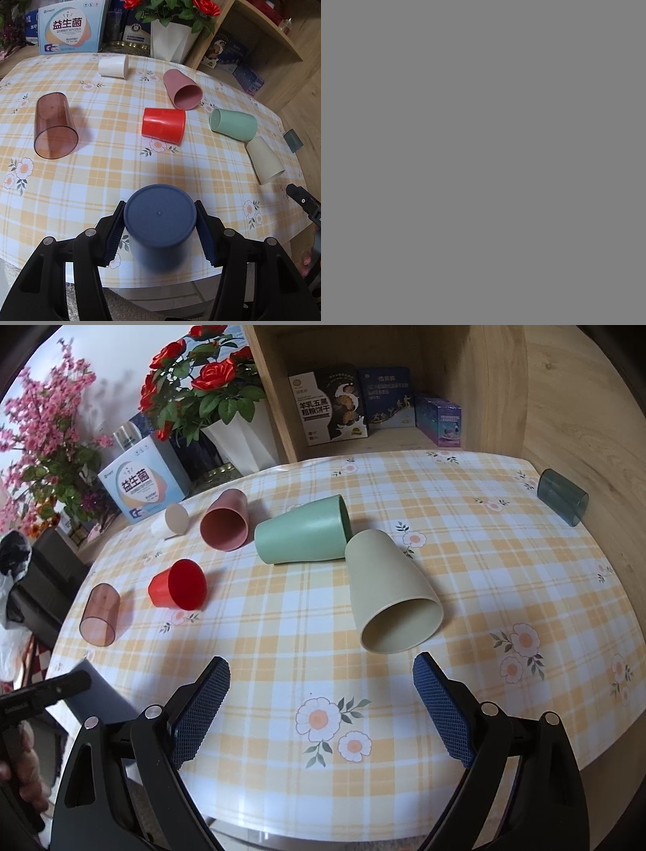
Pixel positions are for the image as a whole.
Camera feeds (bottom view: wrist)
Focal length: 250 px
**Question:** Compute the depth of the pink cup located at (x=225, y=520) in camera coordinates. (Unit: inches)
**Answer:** About 14.7 inches.

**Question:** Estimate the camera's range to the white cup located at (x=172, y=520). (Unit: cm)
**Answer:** About 41.0 centimetres.

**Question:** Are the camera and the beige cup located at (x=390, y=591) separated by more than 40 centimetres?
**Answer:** Nope.

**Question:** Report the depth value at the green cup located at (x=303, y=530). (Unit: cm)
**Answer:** About 26.2 centimetres.

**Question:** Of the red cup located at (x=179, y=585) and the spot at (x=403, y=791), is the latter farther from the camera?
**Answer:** Nope.

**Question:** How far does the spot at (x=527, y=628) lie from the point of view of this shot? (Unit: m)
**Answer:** About 0.190 metres.

